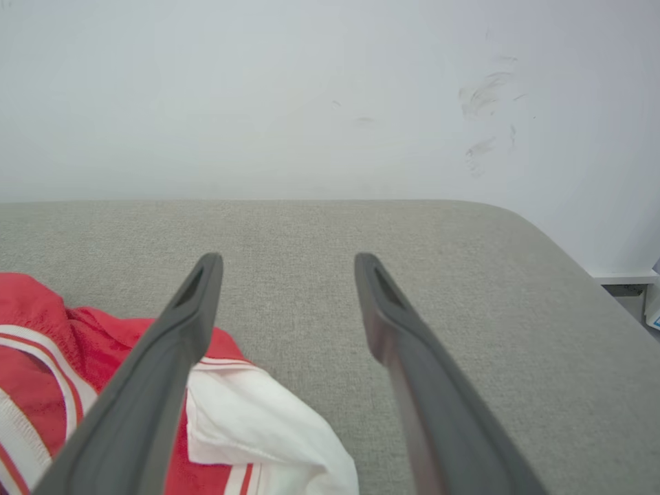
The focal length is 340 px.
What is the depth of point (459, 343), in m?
0.262
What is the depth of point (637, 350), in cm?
26.1
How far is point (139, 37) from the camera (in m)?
0.495
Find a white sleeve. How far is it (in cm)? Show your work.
Pixel: (251, 427)
Edge pixels: (187, 429), (331, 429)
Span in pixels = 331 - 187 = 144 px
Actual span ≈ 7.7 cm
Distance from the camera = focal length × actual span / span in pixels = 340 × 7.7 / 144 = 18.2 cm
